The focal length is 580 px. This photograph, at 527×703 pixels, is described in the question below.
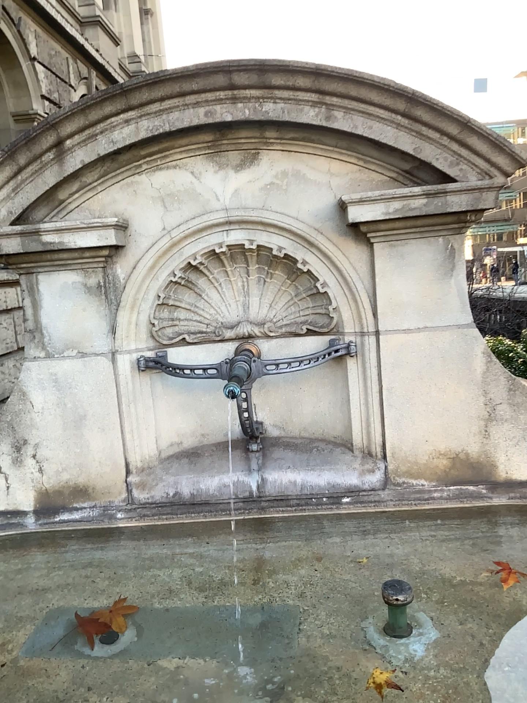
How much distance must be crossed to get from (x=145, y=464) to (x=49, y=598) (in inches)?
23.3

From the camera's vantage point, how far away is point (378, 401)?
6.58 ft

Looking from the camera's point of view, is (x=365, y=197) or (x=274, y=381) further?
(x=274, y=381)

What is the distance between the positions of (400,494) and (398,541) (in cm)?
17

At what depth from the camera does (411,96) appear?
71.7 inches

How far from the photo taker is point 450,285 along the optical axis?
1907mm

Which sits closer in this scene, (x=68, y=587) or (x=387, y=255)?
(x=387, y=255)

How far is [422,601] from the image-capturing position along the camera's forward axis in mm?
1502

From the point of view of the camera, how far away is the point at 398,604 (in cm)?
148

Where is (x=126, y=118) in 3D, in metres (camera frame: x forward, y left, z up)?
(1.80, 0.42, 0.70)

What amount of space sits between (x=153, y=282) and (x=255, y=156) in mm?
546

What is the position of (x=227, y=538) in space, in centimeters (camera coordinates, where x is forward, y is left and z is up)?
(211, 12, -70)

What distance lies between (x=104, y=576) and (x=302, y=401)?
3.15 feet

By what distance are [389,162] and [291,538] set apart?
132 cm

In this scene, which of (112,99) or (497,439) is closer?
(112,99)

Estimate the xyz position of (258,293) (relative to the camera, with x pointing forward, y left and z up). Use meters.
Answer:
(2.09, 0.02, 0.18)

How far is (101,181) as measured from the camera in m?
1.92

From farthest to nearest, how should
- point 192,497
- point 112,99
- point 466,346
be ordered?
point 192,497 → point 466,346 → point 112,99

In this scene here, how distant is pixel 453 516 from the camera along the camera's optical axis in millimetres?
2029

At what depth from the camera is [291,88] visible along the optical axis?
171 centimetres

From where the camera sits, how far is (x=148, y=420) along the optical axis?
6.88 ft

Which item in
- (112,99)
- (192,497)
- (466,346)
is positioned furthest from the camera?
(192,497)

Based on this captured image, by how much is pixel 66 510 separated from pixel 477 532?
4.69 ft
